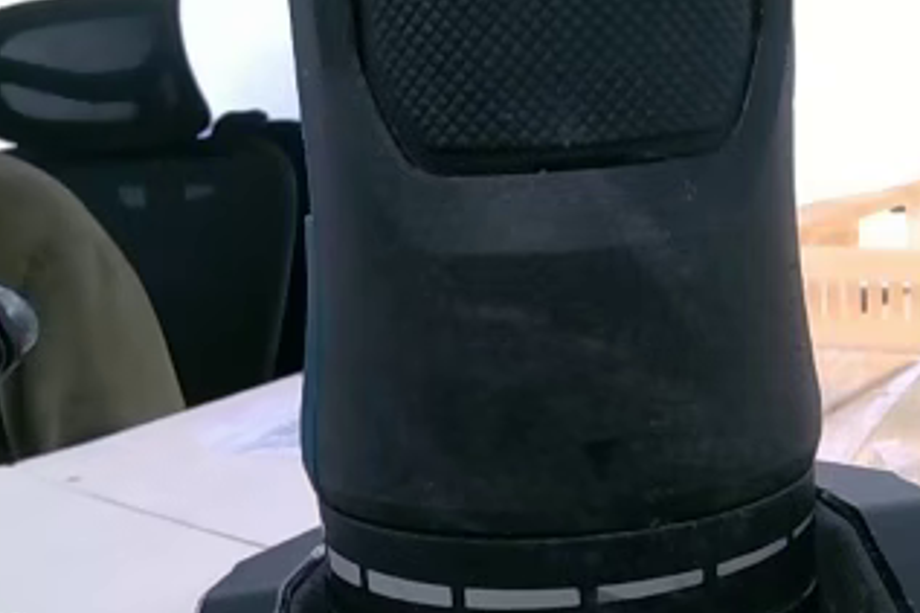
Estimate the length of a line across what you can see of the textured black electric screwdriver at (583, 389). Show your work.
Real span: about 3.4 cm
Endpoints: (309, 401), (813, 379)
Span in the image = sqrt((813 - 309)^2 + (401 - 379)^2) = 504 px
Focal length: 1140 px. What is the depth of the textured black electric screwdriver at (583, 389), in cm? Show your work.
Distance = focal length * real span / span in the image = 1140 * 3.4 / 504 = 7.7 cm
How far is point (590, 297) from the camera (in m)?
0.069
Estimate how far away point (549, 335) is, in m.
0.070
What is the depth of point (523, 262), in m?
0.069
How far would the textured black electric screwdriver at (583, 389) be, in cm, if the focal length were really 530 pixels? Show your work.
Distance = focal length * real span / span in the image = 530 * 3.4 / 504 = 3.6 cm
